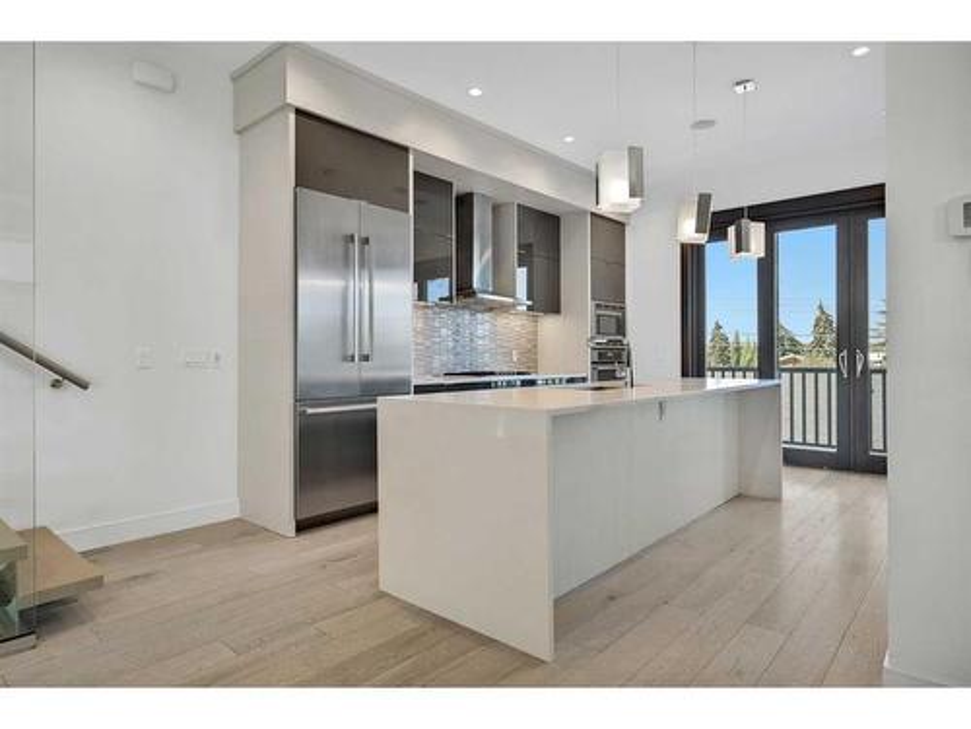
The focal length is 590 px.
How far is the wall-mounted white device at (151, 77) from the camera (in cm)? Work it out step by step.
Opposite edges: (131, 70), (176, 83)
True size ~ 27.0 cm
Size in the image = sqrt((176 - 131)**2 + (83 - 70)**2) = 47 px
Distance from the camera = focal length * true size / size in the image = 590 * 27.0 / 47 = 338.9 cm
